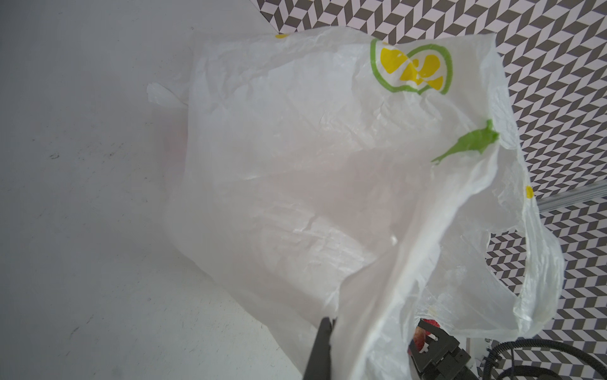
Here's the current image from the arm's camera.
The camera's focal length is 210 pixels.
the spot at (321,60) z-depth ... 12.2 centimetres
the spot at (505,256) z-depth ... 76.4 centimetres
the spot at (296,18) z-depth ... 42.7 centimetres
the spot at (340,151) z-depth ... 13.8 centimetres
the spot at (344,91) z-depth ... 12.7 centimetres
